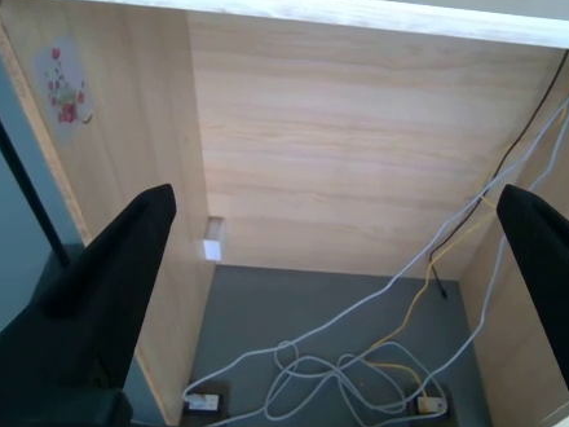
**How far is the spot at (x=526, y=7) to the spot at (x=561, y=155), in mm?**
Roughly 672mm.

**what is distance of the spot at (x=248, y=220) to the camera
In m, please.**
Roughly 1.148m.

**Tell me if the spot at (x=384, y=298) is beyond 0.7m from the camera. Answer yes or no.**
Yes.

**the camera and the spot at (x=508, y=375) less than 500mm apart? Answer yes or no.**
No.

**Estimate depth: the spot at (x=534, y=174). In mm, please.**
Roughly 911mm.

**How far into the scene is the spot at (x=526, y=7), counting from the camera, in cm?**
Roughly 28.3cm.

